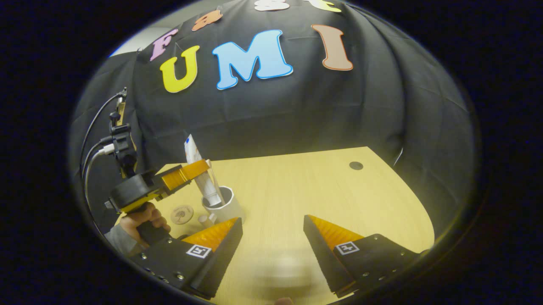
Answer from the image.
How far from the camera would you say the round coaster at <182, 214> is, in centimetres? About 32.5 cm.
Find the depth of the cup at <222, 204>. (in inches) Approximately 10.8 in.
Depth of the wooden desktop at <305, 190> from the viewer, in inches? Depth: 15.3 in.
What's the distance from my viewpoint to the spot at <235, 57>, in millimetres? The spot at <235, 57> sits about 444 mm away.
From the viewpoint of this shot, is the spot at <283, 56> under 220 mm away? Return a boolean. false
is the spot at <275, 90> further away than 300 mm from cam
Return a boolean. true
